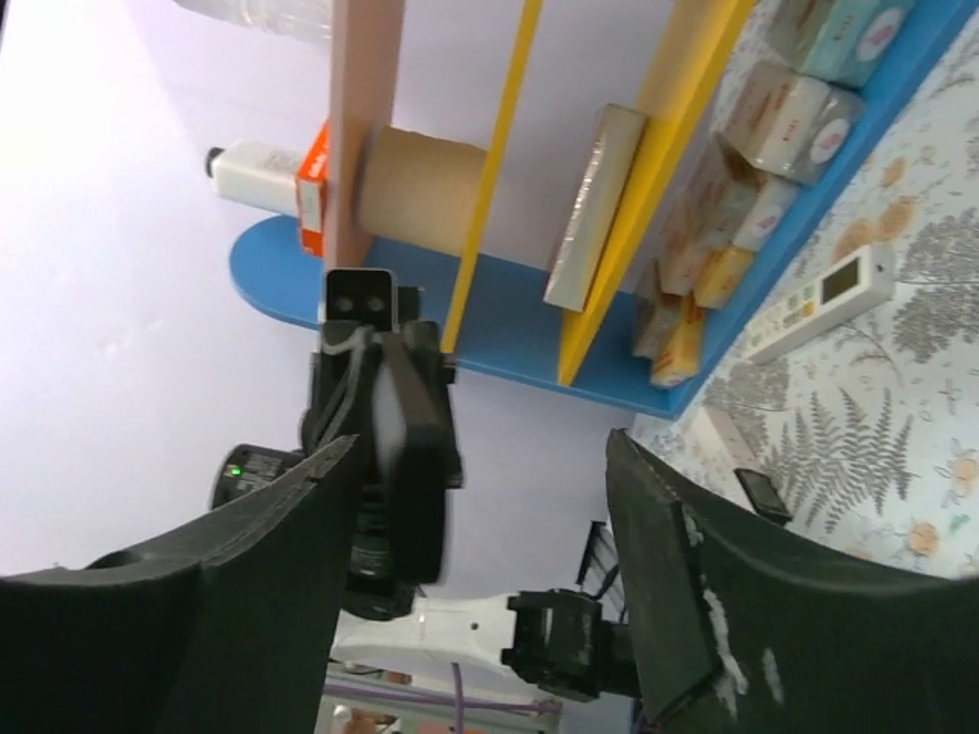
- Determine the axial distance between the fingertips and the white remote near 826,298. Give it in m.
= 0.230
- Is the white remote near 826,298 located at the right of the gripper, in this picture? Write 1 for yes and 0 for no.
= 1
